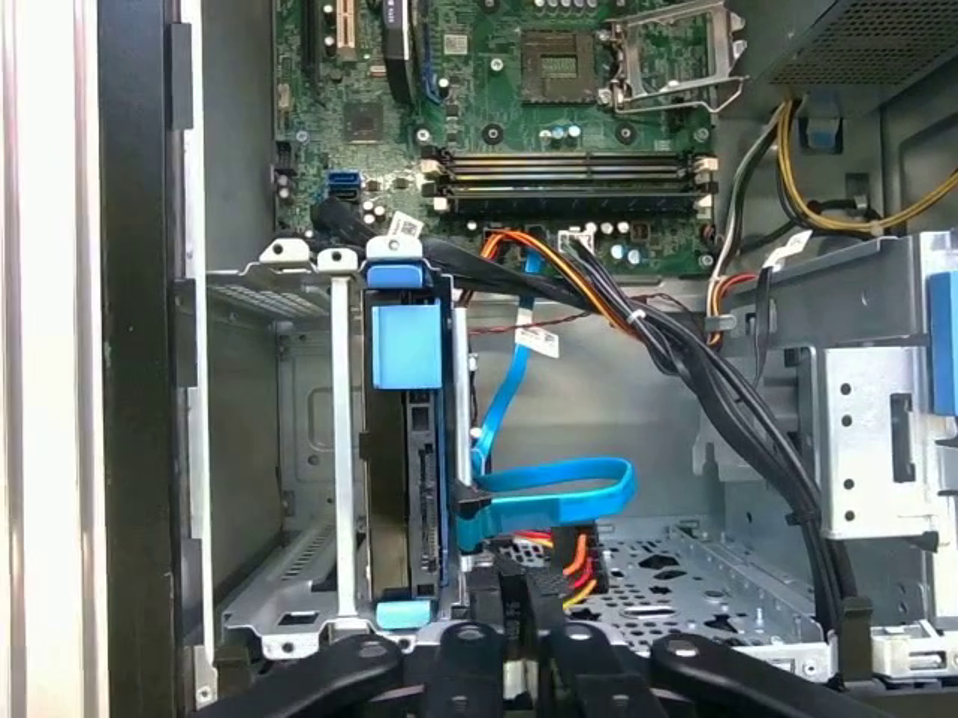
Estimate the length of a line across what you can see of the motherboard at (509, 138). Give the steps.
True span ≈ 24.2 cm
Endpoints: (276, 138), (710, 138)
Span in the image = 710 - 276 = 434 px
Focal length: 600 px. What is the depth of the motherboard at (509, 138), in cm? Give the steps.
Distance = focal length × true span / span in the image = 600 × 24.2 / 434 = 33.5 cm
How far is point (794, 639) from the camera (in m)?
0.201
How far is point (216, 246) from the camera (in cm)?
22.8
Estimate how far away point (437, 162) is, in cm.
31.0
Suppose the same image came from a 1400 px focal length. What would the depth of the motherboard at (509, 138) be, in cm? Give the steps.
Distance = focal length × true span / span in the image = 1400 × 24.2 / 434 = 78.1 cm
